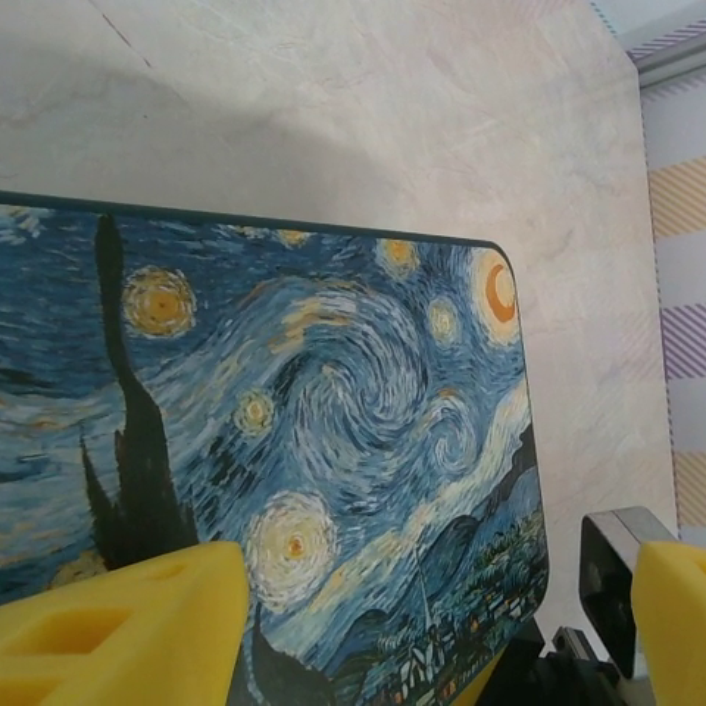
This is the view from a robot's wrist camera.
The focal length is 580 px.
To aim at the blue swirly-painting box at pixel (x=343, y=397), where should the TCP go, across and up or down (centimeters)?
2.2 centimetres left / 0.5 centimetres up
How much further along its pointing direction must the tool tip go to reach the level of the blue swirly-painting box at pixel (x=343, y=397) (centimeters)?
4.7 centimetres
